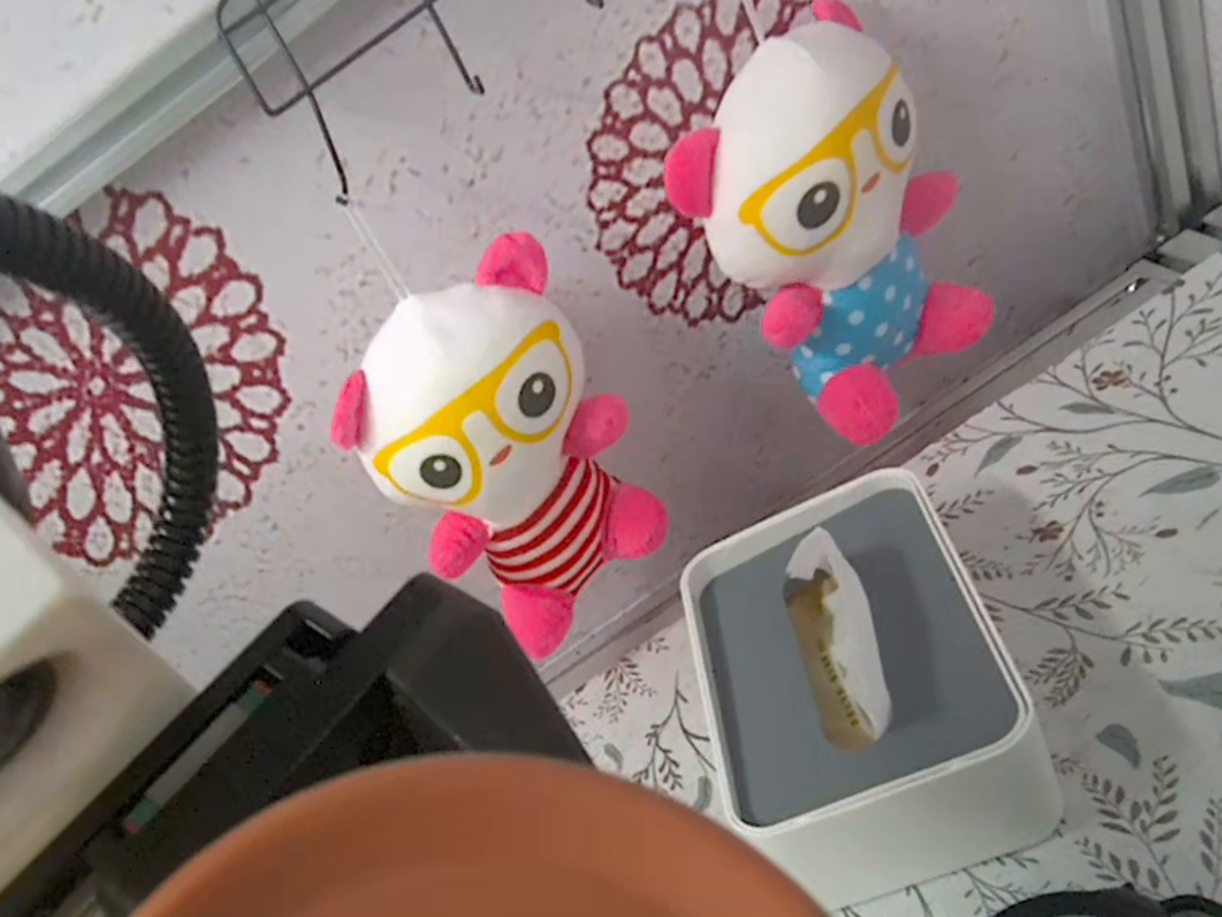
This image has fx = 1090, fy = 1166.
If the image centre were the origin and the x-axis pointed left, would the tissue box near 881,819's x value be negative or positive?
Negative
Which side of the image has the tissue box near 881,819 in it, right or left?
Right
